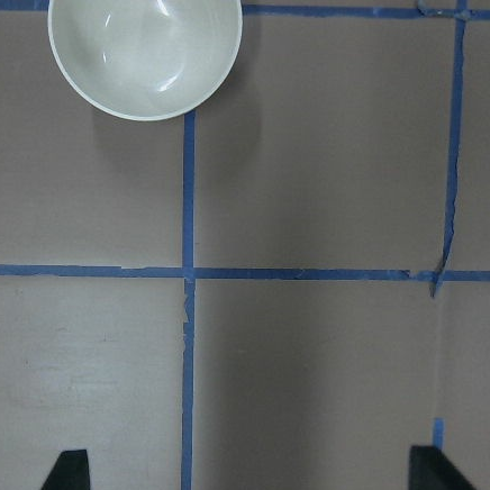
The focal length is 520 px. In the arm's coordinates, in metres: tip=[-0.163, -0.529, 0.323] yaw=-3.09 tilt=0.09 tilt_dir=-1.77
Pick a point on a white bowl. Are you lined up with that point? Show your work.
White bowl: pixel (144, 51)
Spot straight below the gripper: (214, 324)
Gap right in the picture: about -0.057 m
Gap up in the picture: about 0.248 m
Picture right, in the arm's axes = (cos(yaw), sin(yaw)) = (cos(-3.09), sin(-3.09)) = (-0.999, -0.052)
Picture up, in the arm's axes = (-sin(yaw), cos(yaw)) = (0.052, -0.999)
Move = gap right * picture right + gap up * picture up = -0.057 * (-0.999, -0.052) + 0.248 * (0.052, -0.999) = (0.070, -0.245) m
New position = tip + move = (-0.163, -0.529) + (0.070, -0.245) = (-0.093, -0.774) m
Length of the move = sqrt(0.070^2 + (-0.245)^2) = 0.255 m
Lined up (within 0.02 m)? 0.255 >= 0.02, so no
